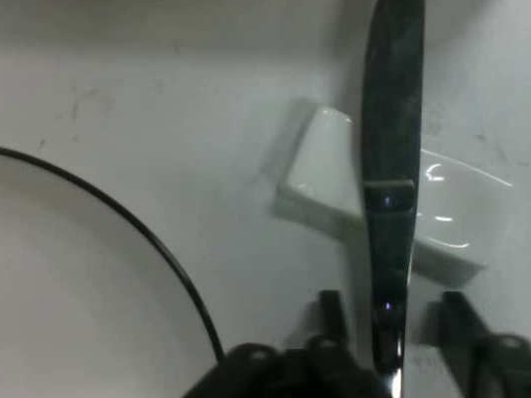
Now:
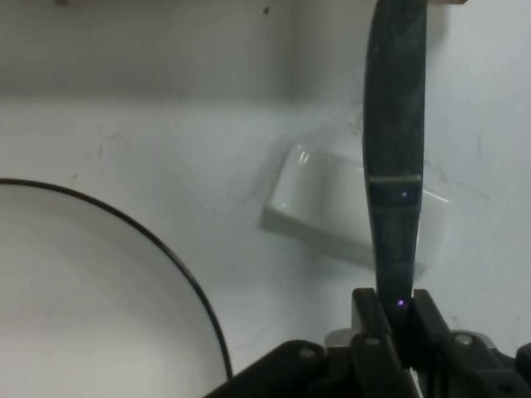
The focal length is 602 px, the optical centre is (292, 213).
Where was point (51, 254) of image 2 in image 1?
[11, 240]
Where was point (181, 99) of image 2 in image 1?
[177, 49]
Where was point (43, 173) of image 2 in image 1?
[3, 137]
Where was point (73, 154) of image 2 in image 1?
[41, 114]
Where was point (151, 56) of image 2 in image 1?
out of view
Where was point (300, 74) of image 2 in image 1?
[327, 21]
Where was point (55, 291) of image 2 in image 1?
[15, 286]
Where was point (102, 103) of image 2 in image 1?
[78, 51]
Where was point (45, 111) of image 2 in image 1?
[7, 60]
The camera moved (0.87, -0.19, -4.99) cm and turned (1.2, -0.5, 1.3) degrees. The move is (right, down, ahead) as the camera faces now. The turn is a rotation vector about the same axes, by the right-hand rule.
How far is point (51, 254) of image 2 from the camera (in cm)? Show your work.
In image 1: (11, 240)
Lens distortion: small
Without the rotation = (11, 240) rotated by (-1.2, 0.5, -1.3) degrees = (18, 259)
Disparity in x = 18 - 51 = -33 px
Pixels from centre = 18 - 292 = -274 px
Depth = (focal length · move right - pixels from centre · move ahead) / disparity = (602 · 0.87 - (-274) · (-4.99)) / (-33) = (523.74 - 1367.26) / (-33) = -843.52 / (-33) = 25.6 cm
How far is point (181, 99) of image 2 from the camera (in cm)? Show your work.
In image 1: (177, 49)
Lens distortion: small
Without the rotation = (177, 49) rotated by (-1.2, 0.5, -1.3) degrees = (180, 65)
Disparity in y = 65 - 99 = -34 px
Pixels from centre = 65 - 213 = -148 px
Depth = (focal length · move down - pixels from centre · move ahead) / disparity = (602 · (-0.19) - (-148) · (-4.99)) / (-34) = (-114.38 - 738.52) / (-34) = -852.9 / (-34) = 25.1 cm
